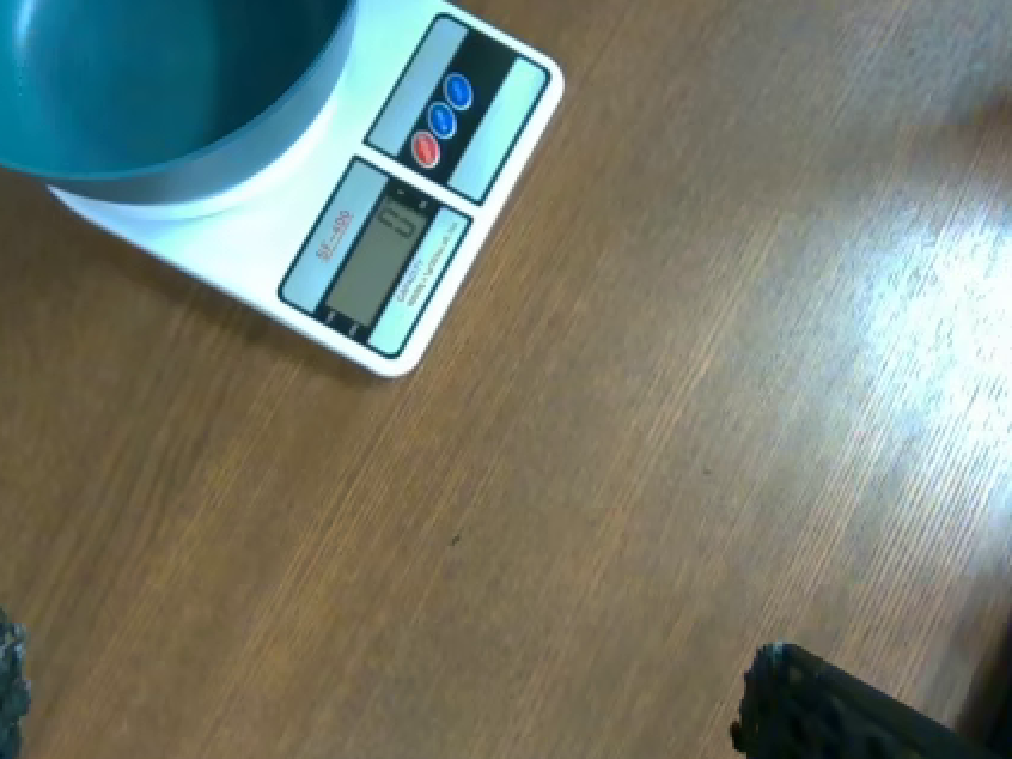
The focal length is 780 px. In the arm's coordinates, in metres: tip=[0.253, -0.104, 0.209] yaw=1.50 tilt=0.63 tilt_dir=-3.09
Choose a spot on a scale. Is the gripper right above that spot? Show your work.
Scale: pixel (338, 243)
Spot straight below the gripper: (440, 583)
Error right in the image ≈ -0.042 m
Error up in the image ≈ 0.134 m
Image right, in the arm's axes = (cos(yaw), sin(yaw)) = (cos(1.50), sin(1.50)) = (0.071, 0.997)
Image up, in the arm's axes = (-sin(yaw), cos(yaw)) = (-0.997, 0.071)
Move = error right × image right + error up × image up = -0.042 × (0.071, 0.997) + 0.134 × (-0.997, 0.071) = (-0.137, -0.032) m
Goal = tip + move = (0.253, -0.104) + (-0.137, -0.032) = (0.116, -0.136) m
Distance to move = √((-0.137)² + (-0.032)²) = 0.141 m
Lined up (within 0.02 m)? 0.141 ≥ 0.02, so no
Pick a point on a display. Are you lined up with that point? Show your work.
Display: pixel (391, 235)
Spot straight below the gripper: (440, 583)
Error right in the image ≈ -0.021 m
Error up in the image ≈ 0.139 m
Image right, in the arm's axes = (cos(yaw), sin(yaw)) = (cos(1.50), sin(1.50)) = (0.071, 0.997)
Image up, in the arm's axes = (-sin(yaw), cos(yaw)) = (-0.997, 0.071)
Move = error right × image right + error up × image up = -0.021 × (0.071, 0.997) + 0.139 × (-0.997, 0.071) = (-0.140, -0.011) m
Goal = tip + move = (0.253, -0.104) + (-0.140, -0.011) = (0.113, -0.115) m
Distance to move = √((-0.140)² + (-0.011)²) = 0.140 m
Lined up (within 0.02 m)? 0.140 ≥ 0.02, so no
